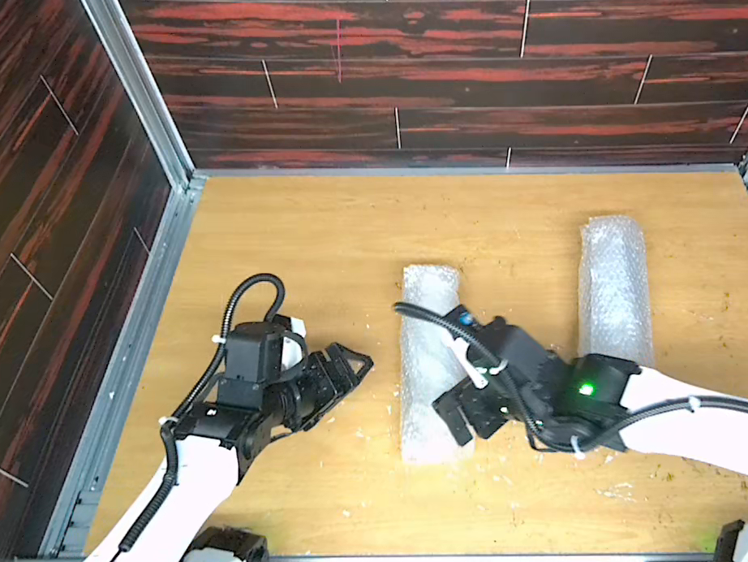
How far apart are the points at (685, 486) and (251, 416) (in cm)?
60.9
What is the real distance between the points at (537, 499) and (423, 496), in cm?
16.0
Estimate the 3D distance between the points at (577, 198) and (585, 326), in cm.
33.3
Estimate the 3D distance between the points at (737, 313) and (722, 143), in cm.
37.5
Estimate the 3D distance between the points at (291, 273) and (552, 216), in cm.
50.2
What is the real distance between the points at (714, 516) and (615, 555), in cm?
15.3
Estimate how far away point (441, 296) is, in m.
0.933
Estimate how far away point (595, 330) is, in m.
0.909
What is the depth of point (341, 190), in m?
1.196
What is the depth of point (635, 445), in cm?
52.2
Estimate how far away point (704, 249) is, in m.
1.105
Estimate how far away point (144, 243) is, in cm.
112.4
